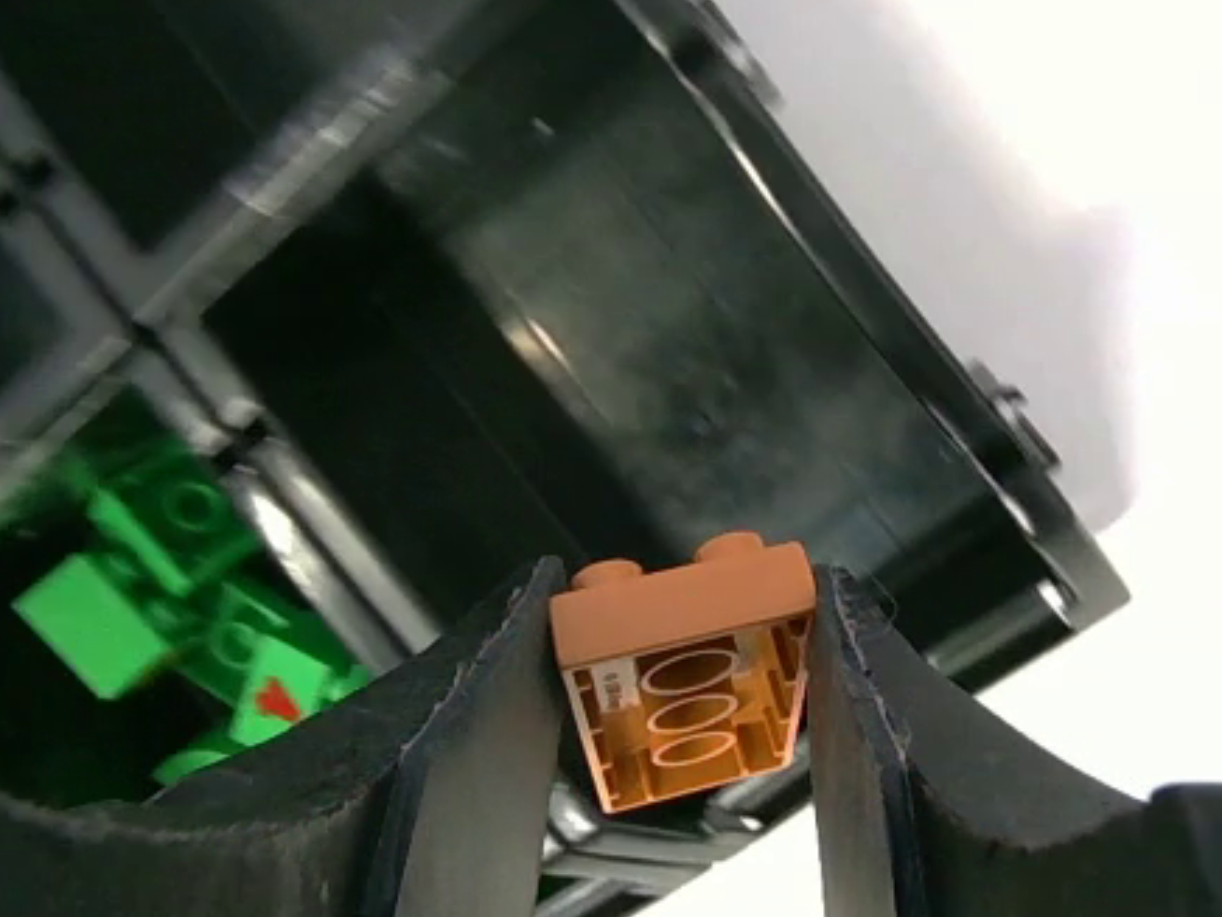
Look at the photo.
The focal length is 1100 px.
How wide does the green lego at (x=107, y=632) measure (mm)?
23mm

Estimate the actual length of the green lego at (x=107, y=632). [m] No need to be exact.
0.03m

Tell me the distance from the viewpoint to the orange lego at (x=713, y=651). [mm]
135mm

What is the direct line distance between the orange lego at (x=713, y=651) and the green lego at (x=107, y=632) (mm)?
197mm

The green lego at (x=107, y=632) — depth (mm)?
264mm

